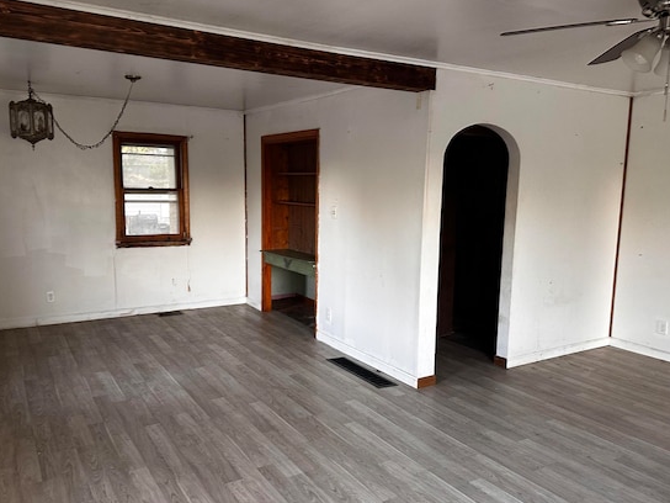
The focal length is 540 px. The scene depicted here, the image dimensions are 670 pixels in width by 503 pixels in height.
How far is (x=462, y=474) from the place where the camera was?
299cm

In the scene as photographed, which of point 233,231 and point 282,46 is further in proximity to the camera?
point 233,231

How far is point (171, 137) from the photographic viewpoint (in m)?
6.32

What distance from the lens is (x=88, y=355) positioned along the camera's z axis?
15.9 feet

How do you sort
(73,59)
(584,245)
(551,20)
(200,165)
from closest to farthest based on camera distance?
(551,20) < (73,59) < (584,245) < (200,165)

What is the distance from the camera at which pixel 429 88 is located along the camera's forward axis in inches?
155

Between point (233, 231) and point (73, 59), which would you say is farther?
point (233, 231)

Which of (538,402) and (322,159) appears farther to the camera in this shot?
(322,159)

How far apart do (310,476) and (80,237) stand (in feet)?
13.9

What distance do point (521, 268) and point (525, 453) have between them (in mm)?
1848

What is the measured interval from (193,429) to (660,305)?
4.25 metres

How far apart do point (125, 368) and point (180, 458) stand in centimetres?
171

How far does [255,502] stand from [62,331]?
385cm

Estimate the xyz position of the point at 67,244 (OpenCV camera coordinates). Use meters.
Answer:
(-2.93, -0.07, 5.86)

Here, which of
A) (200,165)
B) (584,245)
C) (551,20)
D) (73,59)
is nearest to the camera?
(551,20)

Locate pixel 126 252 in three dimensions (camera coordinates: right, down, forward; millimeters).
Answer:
(-2414, 9, 6208)

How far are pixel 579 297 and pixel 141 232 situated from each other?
4.83 meters

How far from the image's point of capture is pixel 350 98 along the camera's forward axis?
481 cm

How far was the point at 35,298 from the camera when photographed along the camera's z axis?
5740 mm

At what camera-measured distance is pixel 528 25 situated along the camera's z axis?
9.71ft

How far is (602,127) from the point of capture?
4984mm

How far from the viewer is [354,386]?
14.0 feet

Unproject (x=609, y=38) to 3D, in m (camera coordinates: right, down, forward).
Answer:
(1.59, -1.23, 3.19)
